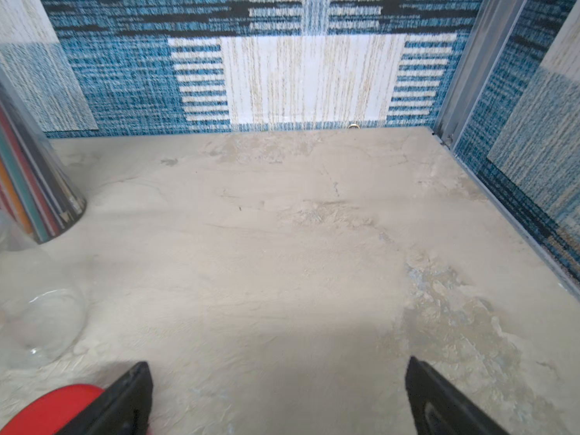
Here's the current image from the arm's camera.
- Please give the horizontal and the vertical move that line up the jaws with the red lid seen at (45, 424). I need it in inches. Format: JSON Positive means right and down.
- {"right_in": -4.9, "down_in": 2.4}
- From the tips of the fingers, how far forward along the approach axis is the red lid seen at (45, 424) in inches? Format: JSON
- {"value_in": 0.7}
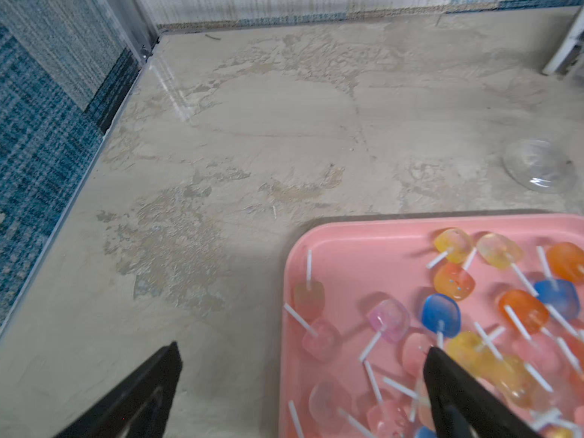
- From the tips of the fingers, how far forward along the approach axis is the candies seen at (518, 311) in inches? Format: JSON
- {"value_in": 1.8}
